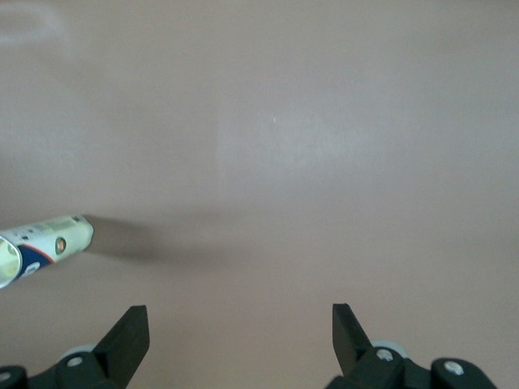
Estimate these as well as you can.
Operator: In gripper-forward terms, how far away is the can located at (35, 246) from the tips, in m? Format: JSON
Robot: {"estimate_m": 0.285}
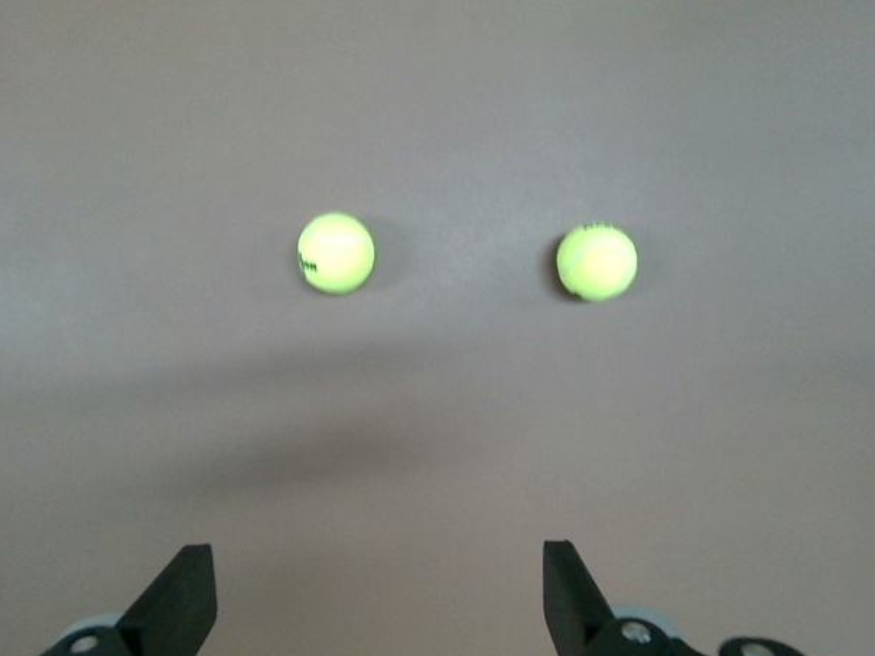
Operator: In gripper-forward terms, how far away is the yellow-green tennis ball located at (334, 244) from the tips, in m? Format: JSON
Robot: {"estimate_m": 0.328}
